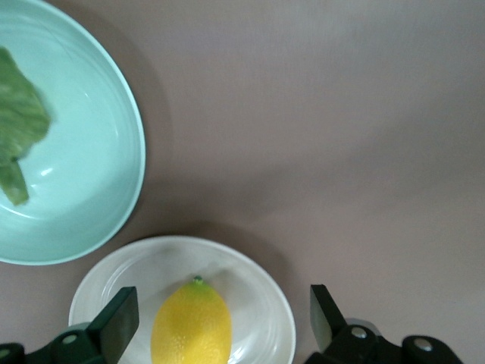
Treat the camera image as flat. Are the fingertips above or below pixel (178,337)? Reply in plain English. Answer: In the camera image, the fingertips are above pixel (178,337).
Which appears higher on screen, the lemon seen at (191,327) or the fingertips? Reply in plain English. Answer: In the shot, the fingertips appear higher than the lemon seen at (191,327).
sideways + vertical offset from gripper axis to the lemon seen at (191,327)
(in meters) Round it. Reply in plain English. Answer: The sideways and vertical offset from the gripper's axis to the lemon seen at (191,327) is 0.03 m left and 0.06 m down.
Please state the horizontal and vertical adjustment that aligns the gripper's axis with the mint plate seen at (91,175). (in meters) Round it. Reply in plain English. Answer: Aligning the claw with the mint plate seen at (91,175) in the gripper's frame takes 0.12 m left and 0.06 m up.
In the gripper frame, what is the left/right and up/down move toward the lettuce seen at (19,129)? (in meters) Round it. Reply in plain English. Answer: In the gripper's frame, pointing the fingers straight at the lettuce seen at (19,129) calls for a shift of 0.17 m left and 0.09 m up.
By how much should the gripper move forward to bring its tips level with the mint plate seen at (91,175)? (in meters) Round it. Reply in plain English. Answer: The remaining forward travel before the fingers are even with the mint plate seen at (91,175) is 0.10 m.
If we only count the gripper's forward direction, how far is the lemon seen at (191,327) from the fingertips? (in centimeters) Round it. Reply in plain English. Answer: The approach depth from the fingertips to the lemon seen at (191,327) is about 6 cm.
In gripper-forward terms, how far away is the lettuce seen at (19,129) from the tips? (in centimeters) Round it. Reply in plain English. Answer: Projected onto the approach axis, the distance from the fingertips to the lettuce seen at (19,129) comes to 9 cm.
